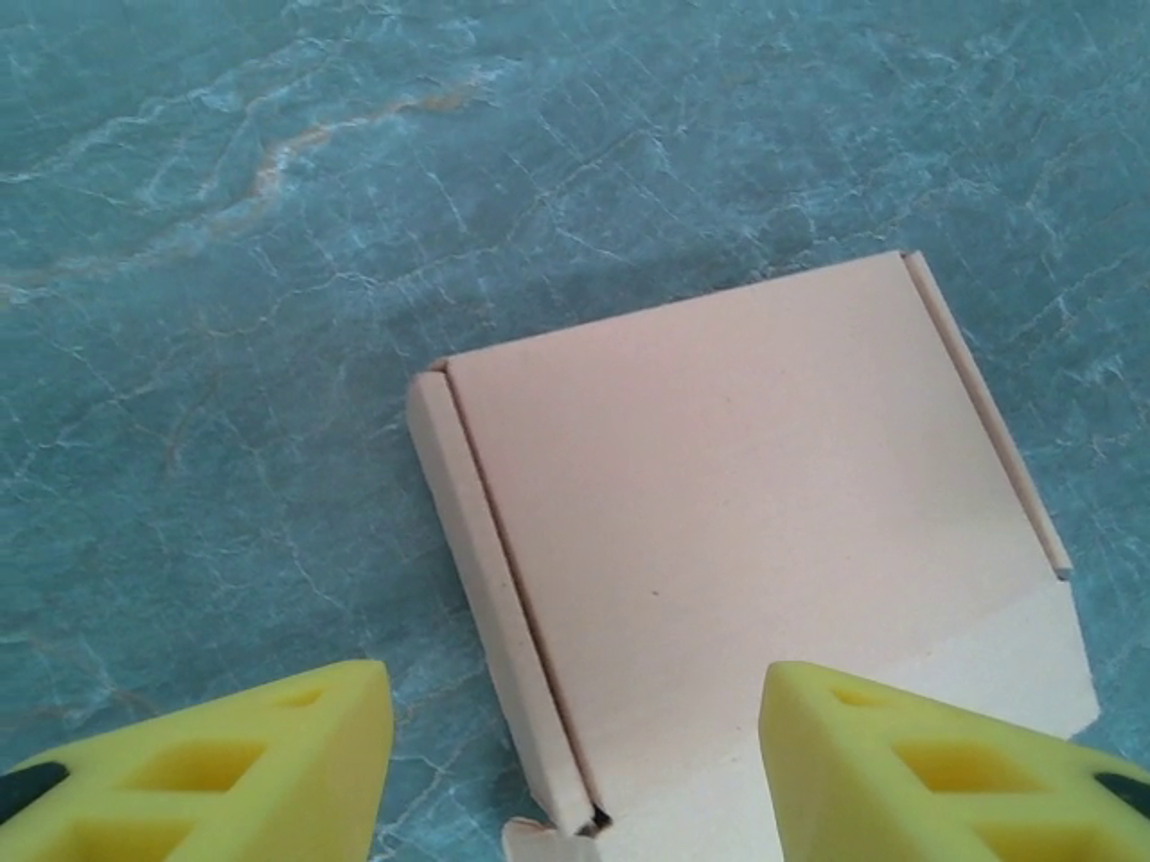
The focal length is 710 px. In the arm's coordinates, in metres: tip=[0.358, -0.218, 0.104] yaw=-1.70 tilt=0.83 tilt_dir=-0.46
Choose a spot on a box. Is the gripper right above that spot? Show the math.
Box: pixel (696, 492)
Spot straight below the gripper: (459, 681)
Offset right in the image ≈ 0.046 m
Offset up in the image ≈ 0.041 m
Image right, in the arm's axes = (cos(yaw), sin(yaw)) = (cos(-1.70), sin(-1.70)) = (-0.129, -0.992)
Image up, in the arm's axes = (-sin(yaw), cos(yaw)) = (0.992, -0.129)
Move = offset right × image right + offset up × image up = 0.046 × (-0.129, -0.992) + 0.041 × (0.992, -0.129) = (0.035, -0.051) m
New position = tip + move = (0.358, -0.218) + (0.035, -0.051) = (0.393, -0.269) m
Length of the move = √(0.035² + (-0.051)²) = 0.062 m
Lined up (within 0.02 m)? 0.062 ≥ 0.02, so no
